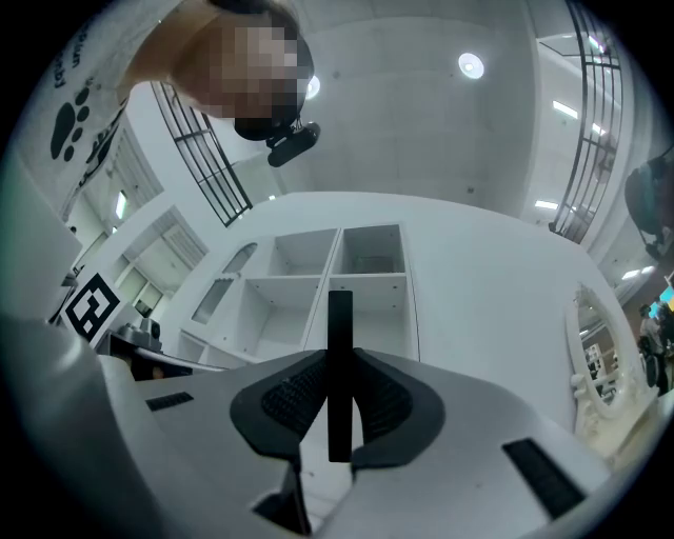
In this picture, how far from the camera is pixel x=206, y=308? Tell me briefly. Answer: That's 602 millimetres.
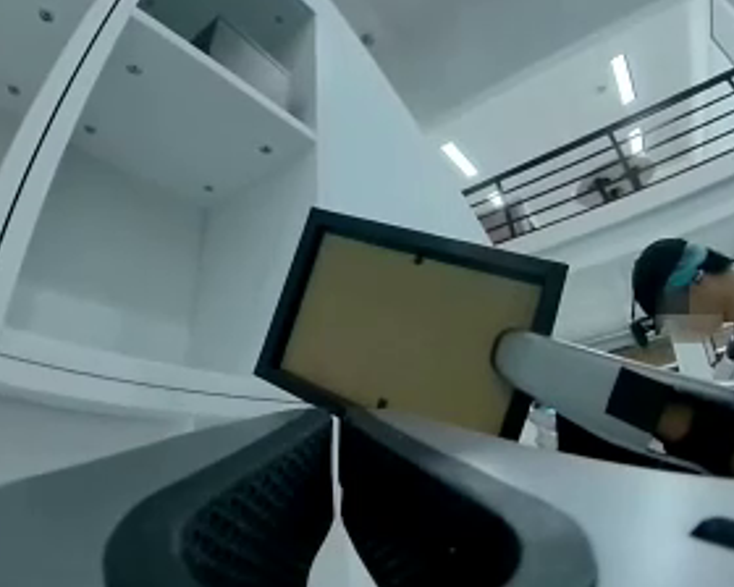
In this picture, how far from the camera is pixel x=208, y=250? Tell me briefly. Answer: That's 548 millimetres.
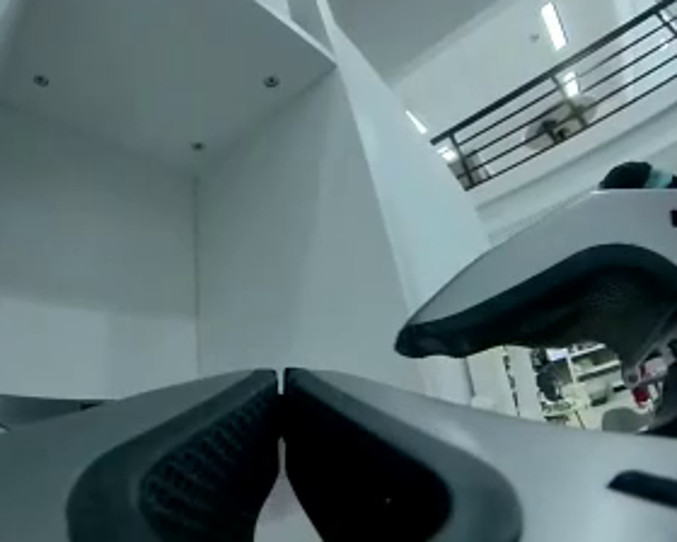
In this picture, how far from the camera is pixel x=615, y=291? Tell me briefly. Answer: That's 120 millimetres.
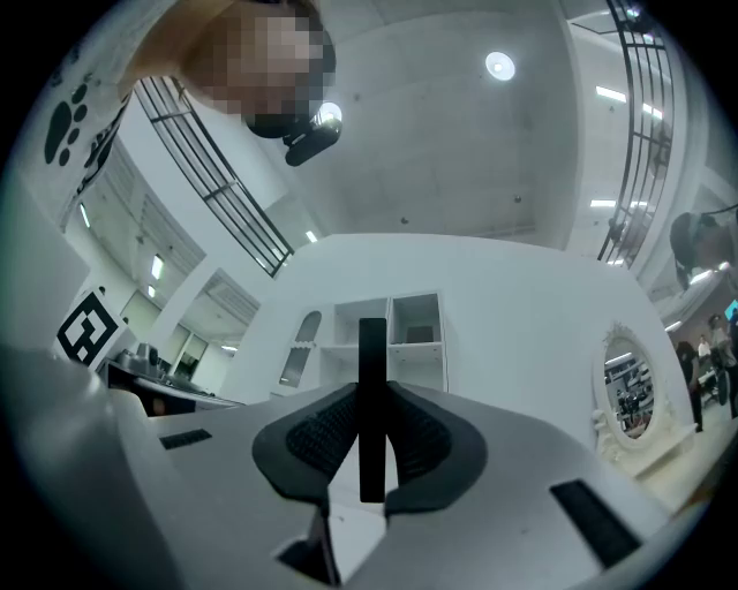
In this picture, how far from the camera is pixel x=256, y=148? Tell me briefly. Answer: That's 2429 millimetres.
